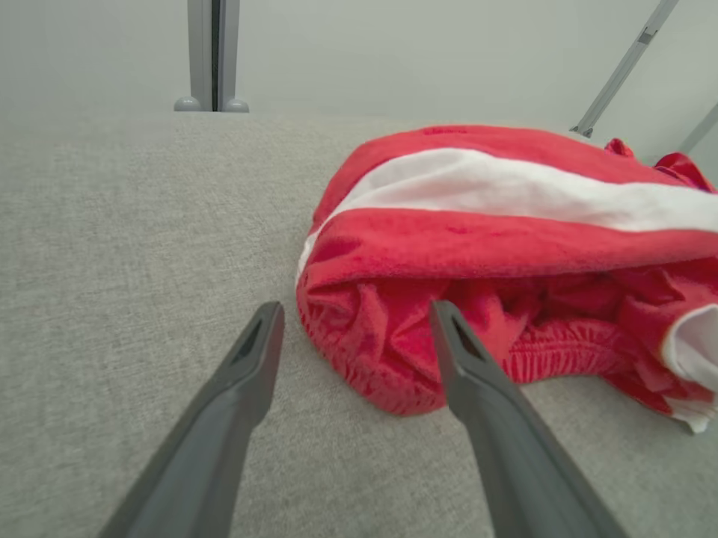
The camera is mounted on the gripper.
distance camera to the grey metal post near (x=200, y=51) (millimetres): 534
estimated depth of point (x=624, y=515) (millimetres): 127
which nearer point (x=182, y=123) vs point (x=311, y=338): point (x=311, y=338)
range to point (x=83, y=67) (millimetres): 476
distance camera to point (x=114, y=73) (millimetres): 498
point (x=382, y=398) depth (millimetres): 123
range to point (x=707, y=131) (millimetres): 924
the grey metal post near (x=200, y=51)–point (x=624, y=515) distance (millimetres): 660
